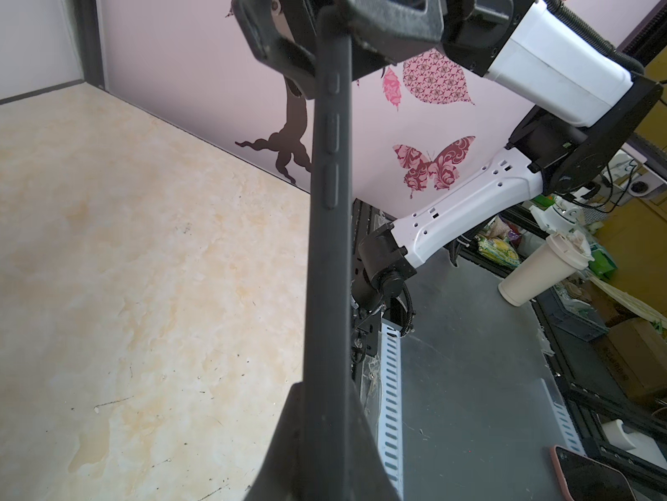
The surface at 286,238 appears at a camera distance of 567 mm.
The distance between the lens and the surface at 438,353 is 539 mm.
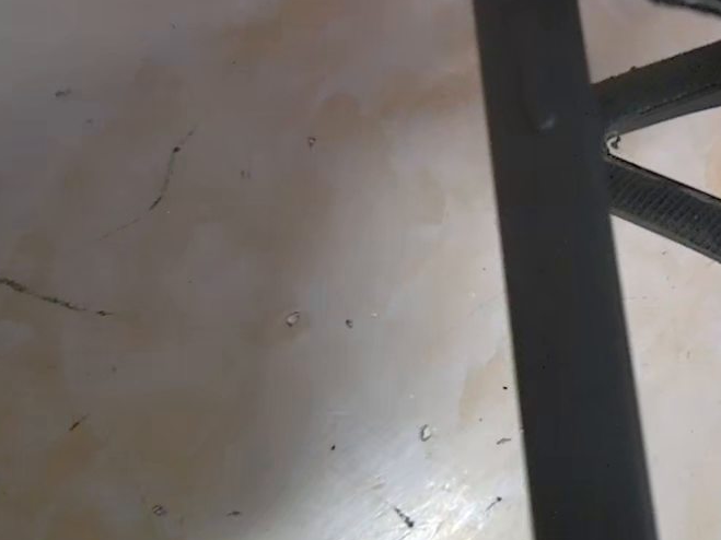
The surface at 7,33 appears at a camera distance of 155 mm.
The distance between the lens and the surface at 293,519 is 166 mm.
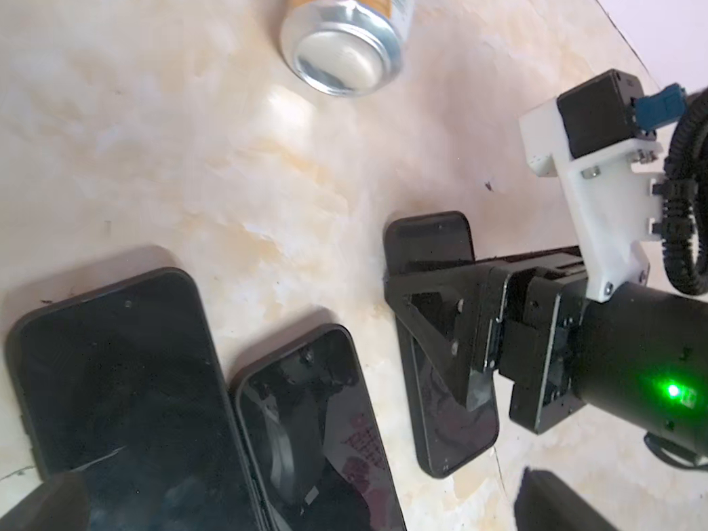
The surface at 297,320 appears at a camera distance of 239 mm.
The distance between the lens and the surface at 417,81 is 319 mm.
